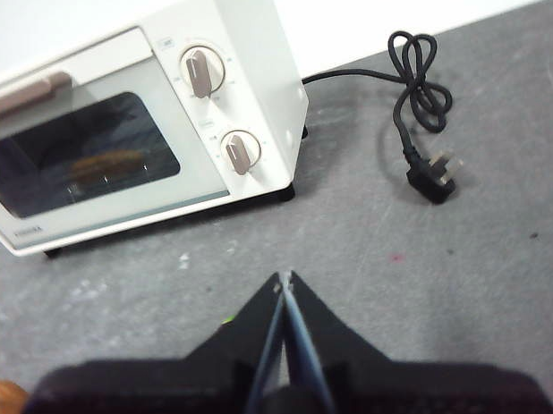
**Question:** Depth reading at the spot at (253, 360)?
**Answer:** approximately 79 mm

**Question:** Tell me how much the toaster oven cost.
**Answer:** I can't tell what the toaster oven cost from the photo.

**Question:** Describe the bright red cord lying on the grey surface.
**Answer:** The cord on the grey surface is actually black, not red, and part of it is looped into a bundle.

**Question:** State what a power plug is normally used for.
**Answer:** A power plug is normally used to connect an appliance to a wall socket for electricity.

**Question:** Range to the oven at (144, 125)?
**Answer:** approximately 362 mm

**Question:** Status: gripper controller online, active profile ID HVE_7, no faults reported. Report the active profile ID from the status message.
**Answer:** The active profile ID is HVE_7.

